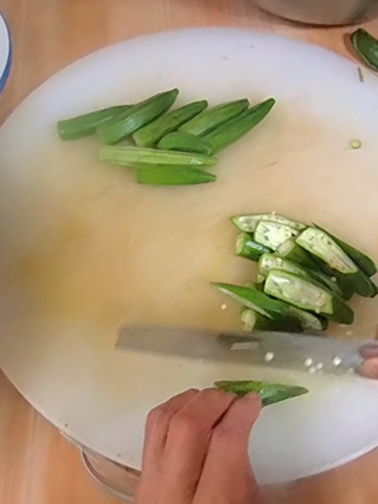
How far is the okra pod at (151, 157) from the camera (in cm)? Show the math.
Opposite edges: (98, 156), (214, 157)
Physical span ≈ 10.1 cm
Span in pixels = √((214 - 98)² + (157 - 156)²) = 116 px
Focal length ≈ 440 px
Distance = focal length × physical span / span in pixels = 440 × 10.1 / 116 = 38.3 cm
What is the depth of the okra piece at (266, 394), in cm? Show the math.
Opposite edges: (215, 382), (306, 393)
Physical span ≈ 6.2 cm
Span in pixels = √((306 - 215)² + (393 - 382)²) = 92 px
Distance = focal length × physical span / span in pixels = 440 × 6.2 / 92 = 29.7 cm
